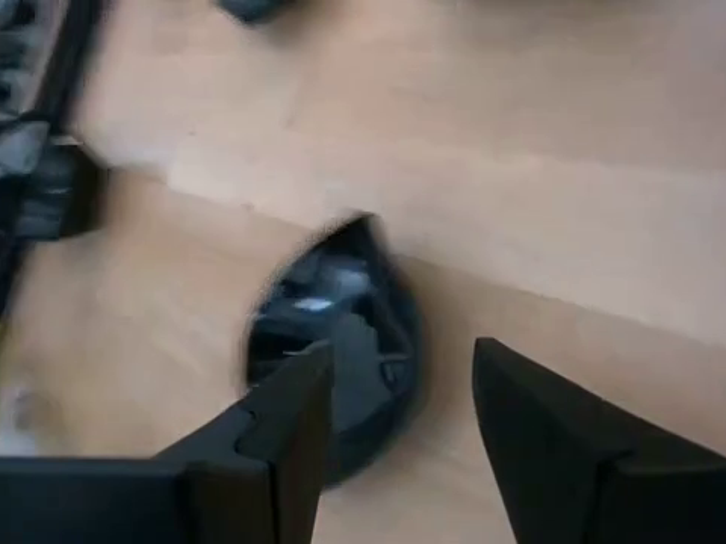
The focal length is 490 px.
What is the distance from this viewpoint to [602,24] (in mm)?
168

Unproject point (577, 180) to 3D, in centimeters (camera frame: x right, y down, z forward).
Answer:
(7.1, -3.0, 16.4)

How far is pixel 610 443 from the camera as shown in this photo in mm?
62

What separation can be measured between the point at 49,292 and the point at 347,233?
340 mm

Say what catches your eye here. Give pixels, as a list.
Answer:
- plate [336, 340]

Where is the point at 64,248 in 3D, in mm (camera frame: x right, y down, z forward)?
(-254, -20, 407)

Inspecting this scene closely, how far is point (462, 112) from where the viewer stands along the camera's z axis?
0.196m

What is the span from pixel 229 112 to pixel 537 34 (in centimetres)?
18.5

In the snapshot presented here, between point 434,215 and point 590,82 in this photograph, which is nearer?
point 590,82

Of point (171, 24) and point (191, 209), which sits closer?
point (191, 209)

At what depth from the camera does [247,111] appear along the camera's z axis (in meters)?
0.285

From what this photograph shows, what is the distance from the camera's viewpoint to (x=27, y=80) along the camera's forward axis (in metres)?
0.525

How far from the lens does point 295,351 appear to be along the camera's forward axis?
0.193m

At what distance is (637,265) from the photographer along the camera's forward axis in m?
0.147

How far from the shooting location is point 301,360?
92 mm

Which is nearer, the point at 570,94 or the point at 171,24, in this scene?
the point at 570,94

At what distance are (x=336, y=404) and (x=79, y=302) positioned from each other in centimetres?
28.3

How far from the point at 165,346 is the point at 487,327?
0.653ft
